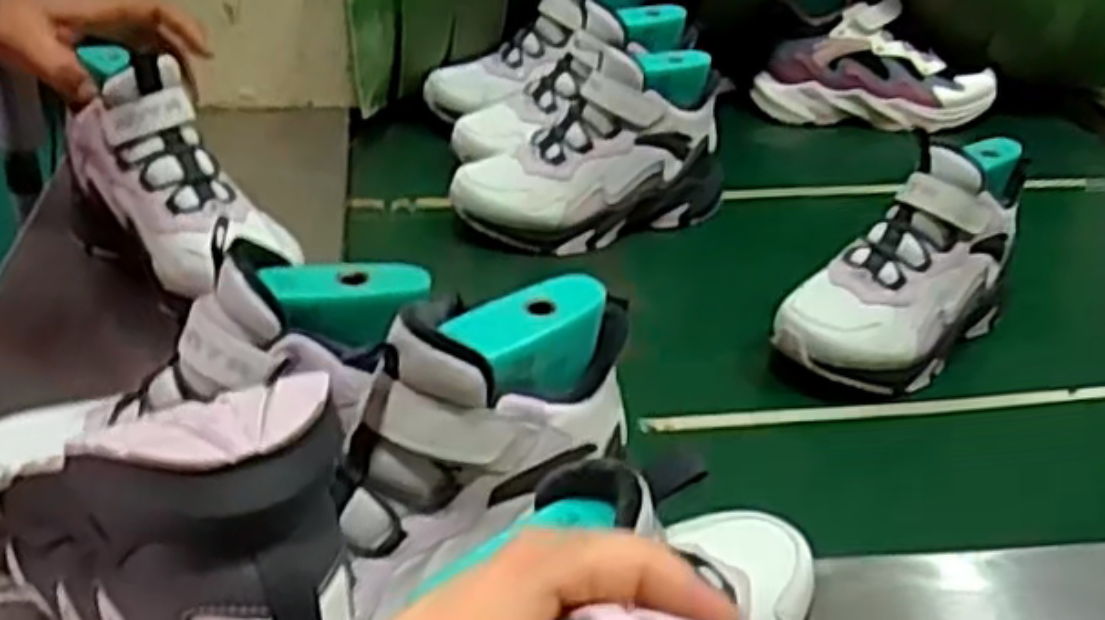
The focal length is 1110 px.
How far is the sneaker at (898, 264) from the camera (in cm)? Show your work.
Edges: (1021, 142), (820, 376)
Real size across the view ≈ 22.1 cm
Size in pixels = √((1021 − 820)² + (376 − 142)²) = 308 px
Distance = focal length × real size ÷ size in pixels = 1110 × 22.1 ÷ 308 = 79.6 cm
